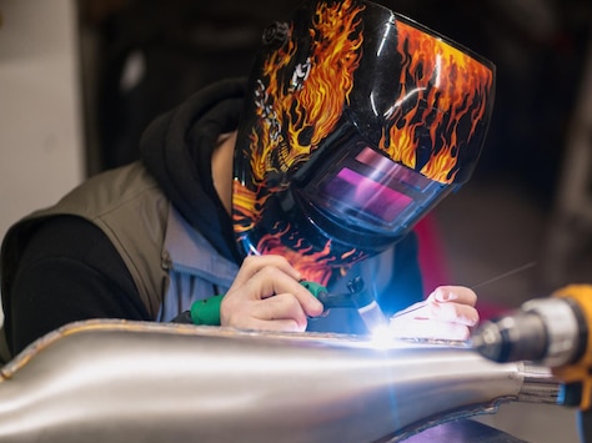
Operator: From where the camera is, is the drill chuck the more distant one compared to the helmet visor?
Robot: no
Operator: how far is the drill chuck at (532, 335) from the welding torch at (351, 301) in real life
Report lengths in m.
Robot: 0.37
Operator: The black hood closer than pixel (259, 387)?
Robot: no
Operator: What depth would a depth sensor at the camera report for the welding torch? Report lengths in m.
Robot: 1.50
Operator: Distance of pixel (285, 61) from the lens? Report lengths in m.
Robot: 1.56
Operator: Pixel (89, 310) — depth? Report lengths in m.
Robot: 1.51
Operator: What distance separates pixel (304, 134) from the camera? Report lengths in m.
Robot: 1.53
